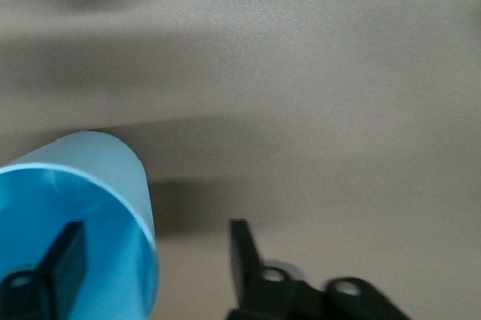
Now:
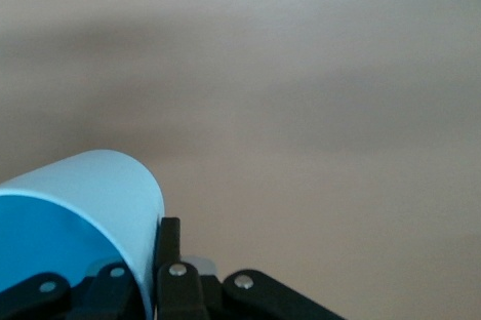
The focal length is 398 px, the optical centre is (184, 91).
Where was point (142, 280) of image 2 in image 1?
on the gripper
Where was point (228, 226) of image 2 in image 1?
out of view
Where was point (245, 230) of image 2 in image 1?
out of view
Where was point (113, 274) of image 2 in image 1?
on the gripper
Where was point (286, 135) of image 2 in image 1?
hidden
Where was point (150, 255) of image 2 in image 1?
on the gripper
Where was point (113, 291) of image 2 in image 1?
on the gripper
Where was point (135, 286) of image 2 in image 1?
on the gripper
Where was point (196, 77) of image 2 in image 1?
out of view
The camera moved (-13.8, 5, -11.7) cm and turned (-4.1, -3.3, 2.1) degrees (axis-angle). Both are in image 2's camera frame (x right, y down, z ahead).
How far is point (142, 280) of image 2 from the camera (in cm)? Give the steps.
Same point in image 1: it moves with the camera, so can't triangulate
Estimated depth ~ 11.4 cm
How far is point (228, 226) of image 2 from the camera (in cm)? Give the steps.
Same point in image 1: out of view, so can't triangulate
Estimated depth ~ 37.6 cm
